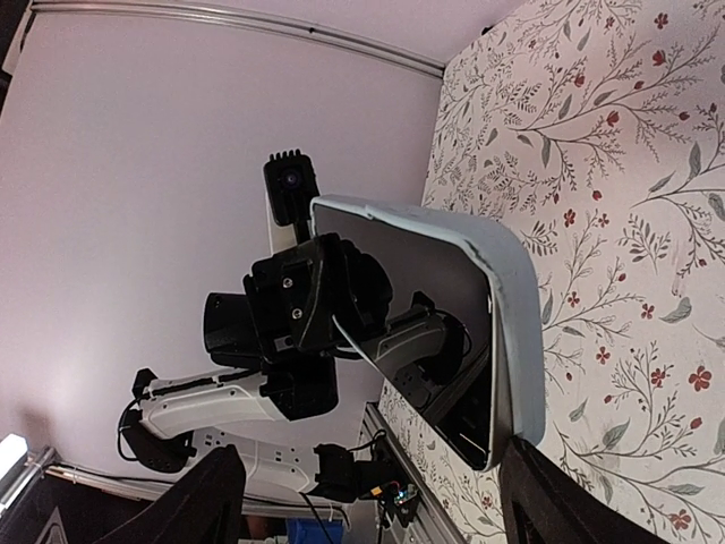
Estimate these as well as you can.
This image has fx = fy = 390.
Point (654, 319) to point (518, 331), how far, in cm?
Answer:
23.1 cm
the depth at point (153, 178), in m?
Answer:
0.643 m
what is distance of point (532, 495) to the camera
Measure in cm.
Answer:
7.1 cm
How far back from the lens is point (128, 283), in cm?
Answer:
65.2 cm
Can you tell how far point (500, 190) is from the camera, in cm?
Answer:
45.8 cm
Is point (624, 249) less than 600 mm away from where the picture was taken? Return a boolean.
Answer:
true
